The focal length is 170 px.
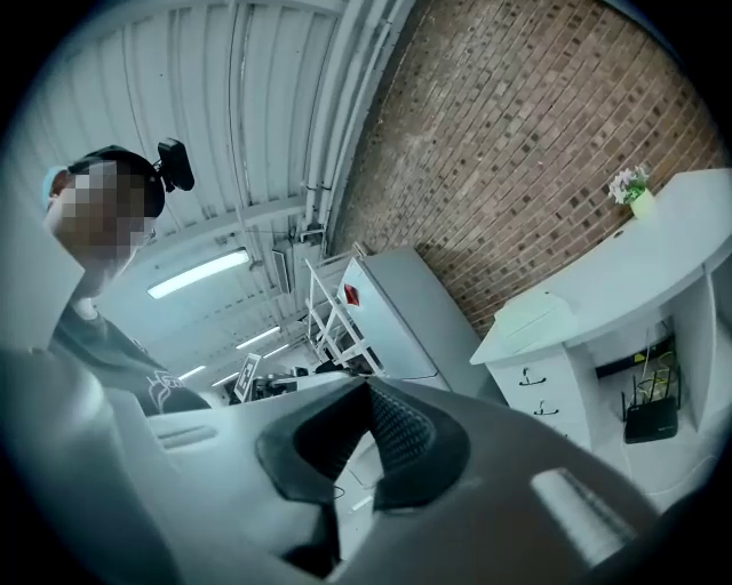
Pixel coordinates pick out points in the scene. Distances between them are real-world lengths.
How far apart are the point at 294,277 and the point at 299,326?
202.2 centimetres

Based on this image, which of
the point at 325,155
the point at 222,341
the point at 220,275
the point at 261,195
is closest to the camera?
the point at 325,155

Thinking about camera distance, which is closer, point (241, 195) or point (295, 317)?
point (241, 195)

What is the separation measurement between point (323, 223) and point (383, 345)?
162.9 cm

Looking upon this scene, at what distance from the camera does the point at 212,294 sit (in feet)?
7.613

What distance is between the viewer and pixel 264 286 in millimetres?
2956

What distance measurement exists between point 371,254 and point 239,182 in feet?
5.220

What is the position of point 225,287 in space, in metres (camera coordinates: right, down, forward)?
(-2.308, -0.083, 2.433)

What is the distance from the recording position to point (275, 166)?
1.430m

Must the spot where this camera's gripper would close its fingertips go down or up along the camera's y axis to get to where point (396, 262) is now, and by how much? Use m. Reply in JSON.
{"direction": "up", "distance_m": 0.265}

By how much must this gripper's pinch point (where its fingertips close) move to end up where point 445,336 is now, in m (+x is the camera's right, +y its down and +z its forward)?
(0.528, 0.232, 0.928)

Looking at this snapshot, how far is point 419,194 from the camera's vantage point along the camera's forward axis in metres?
1.164

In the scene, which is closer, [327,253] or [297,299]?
[327,253]

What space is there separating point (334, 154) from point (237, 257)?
143.4cm

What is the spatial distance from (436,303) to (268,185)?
2.028m

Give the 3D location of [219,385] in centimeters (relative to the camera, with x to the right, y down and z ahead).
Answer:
(-425.5, 273.9, 380.1)

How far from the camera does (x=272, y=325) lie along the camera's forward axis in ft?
14.300

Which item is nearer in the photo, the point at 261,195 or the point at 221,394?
the point at 261,195

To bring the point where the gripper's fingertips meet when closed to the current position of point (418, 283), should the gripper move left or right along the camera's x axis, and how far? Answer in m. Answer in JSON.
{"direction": "right", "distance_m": 0.379}

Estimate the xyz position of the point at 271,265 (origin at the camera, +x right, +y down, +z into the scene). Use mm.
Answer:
(-1572, -453, 2711)

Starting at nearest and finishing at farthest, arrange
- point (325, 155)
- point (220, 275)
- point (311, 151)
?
point (311, 151) → point (325, 155) → point (220, 275)

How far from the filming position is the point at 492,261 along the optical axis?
94.2cm

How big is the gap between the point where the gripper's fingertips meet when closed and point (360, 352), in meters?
1.488

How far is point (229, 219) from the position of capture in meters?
1.478

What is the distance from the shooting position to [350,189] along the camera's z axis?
1731mm

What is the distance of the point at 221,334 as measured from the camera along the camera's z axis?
3.227 metres

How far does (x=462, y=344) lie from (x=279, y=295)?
329.8 cm
